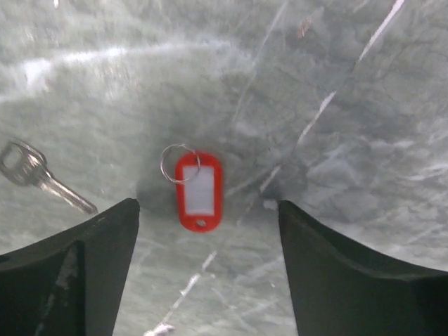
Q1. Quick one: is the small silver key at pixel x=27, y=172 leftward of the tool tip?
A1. Yes

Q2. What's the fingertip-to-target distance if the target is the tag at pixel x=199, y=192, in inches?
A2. 0.3in in a straight line.

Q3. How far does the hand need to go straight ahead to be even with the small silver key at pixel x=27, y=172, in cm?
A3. Something like 1.3cm.

